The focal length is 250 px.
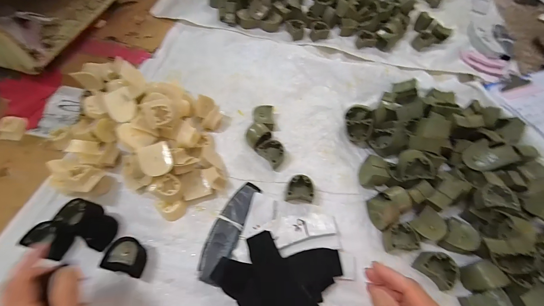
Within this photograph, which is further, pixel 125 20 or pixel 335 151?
pixel 125 20

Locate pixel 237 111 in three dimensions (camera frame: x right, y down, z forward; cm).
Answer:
(-7.0, -8.4, 50.1)

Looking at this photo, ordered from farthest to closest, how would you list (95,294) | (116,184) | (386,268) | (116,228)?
(116,184) → (116,228) → (95,294) → (386,268)

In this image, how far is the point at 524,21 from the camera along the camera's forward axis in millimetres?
738

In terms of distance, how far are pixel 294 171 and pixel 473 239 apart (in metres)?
0.281

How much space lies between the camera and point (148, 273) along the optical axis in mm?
349

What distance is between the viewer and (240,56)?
58.4cm

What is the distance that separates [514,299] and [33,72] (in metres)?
0.867

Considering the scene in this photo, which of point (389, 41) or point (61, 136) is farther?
point (389, 41)

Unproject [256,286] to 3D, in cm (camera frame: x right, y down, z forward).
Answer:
(-2.0, 17.4, 32.1)

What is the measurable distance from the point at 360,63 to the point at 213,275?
1.651 ft

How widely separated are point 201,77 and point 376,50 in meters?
0.427

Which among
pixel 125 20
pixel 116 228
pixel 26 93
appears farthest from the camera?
pixel 125 20

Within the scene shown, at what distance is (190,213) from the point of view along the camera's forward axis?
1.300ft

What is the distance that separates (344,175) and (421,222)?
0.132 meters

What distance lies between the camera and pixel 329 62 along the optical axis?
1.791 feet

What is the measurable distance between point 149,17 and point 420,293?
0.775m

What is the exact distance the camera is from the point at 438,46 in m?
0.644

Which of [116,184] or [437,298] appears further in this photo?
[116,184]

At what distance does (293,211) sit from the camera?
402 millimetres

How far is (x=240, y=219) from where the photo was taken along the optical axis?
1.252ft

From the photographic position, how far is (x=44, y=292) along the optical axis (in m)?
0.238

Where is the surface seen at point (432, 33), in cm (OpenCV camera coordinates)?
(41.3, -30.7, 63.5)
